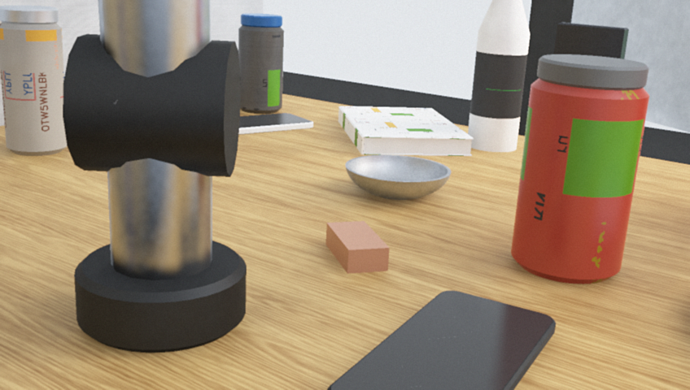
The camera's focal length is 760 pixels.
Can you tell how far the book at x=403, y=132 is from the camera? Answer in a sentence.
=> In camera coordinates, the book at x=403, y=132 has a depth of 89.3cm.
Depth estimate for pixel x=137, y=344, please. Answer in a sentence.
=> Relative to the camera, pixel x=137, y=344 sits at a depth of 40.1cm.
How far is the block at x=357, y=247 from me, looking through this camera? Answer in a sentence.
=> From the viewpoint of this photo, the block at x=357, y=247 is 52.6cm away.
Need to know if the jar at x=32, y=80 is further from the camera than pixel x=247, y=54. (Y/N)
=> N.
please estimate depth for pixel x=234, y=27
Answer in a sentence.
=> Looking through the camera, pixel x=234, y=27 is about 119.6cm away.
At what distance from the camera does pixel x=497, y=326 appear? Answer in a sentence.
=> The image puts pixel x=497, y=326 at a depth of 44.0cm.
